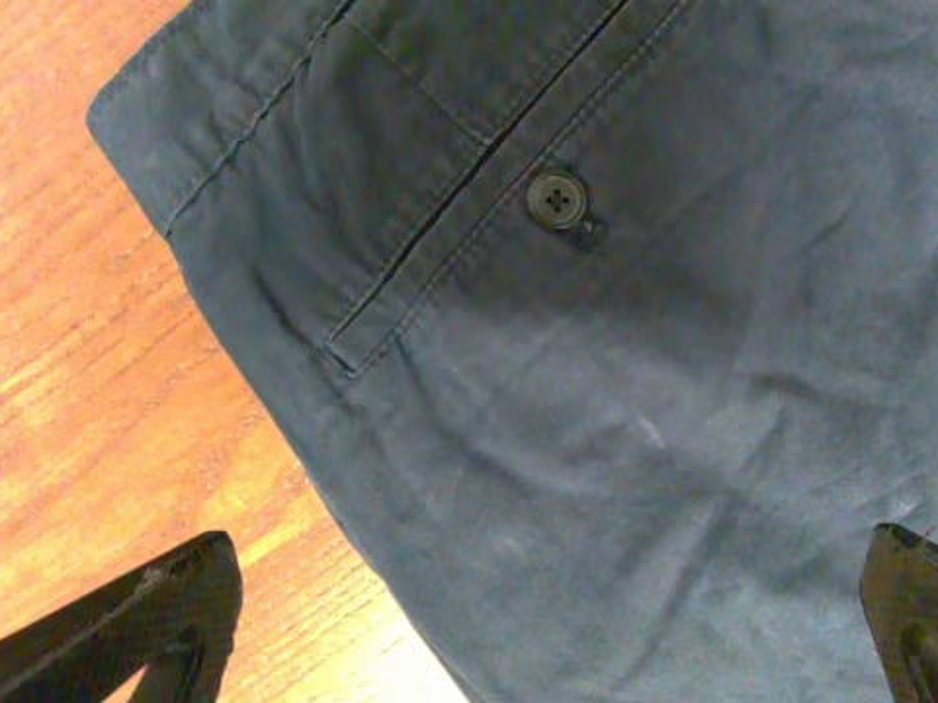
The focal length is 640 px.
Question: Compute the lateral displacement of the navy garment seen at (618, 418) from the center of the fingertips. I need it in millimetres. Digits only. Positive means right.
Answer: 19

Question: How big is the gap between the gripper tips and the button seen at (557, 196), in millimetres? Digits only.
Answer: 102

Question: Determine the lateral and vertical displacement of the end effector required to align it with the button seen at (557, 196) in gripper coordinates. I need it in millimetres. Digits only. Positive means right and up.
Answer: [3, 39]

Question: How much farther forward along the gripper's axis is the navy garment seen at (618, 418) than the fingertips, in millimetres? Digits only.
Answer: 72

